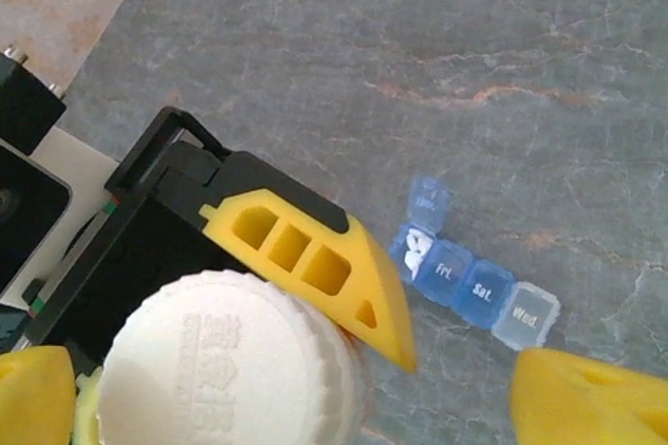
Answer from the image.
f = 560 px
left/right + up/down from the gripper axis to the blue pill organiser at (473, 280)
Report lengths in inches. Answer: right by 4.6 inches; down by 6.1 inches
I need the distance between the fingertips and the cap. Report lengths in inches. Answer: approx. 0.5 inches
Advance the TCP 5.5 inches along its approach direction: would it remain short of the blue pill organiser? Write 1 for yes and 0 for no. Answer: 1
